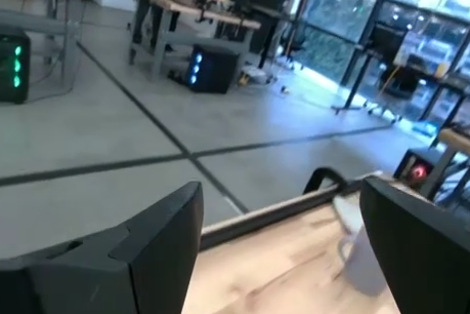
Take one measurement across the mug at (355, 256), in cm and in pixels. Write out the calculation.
Real size ≈ 12.8 cm
Edge pixels: (347, 235), (372, 296)
Apparent size = √((372 − 347)² + (296 − 235)²) = 66 px
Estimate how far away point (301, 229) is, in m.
0.666
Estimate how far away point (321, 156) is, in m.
3.063
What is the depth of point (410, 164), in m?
2.492
